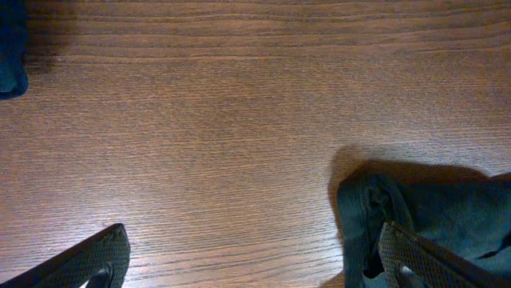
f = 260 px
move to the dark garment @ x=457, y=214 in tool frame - 0.14 metres right / 0.05 metres down / 0.07 metres forward
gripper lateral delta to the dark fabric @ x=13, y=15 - 0.13 metres left
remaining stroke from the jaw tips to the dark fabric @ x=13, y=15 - 0.09 metres
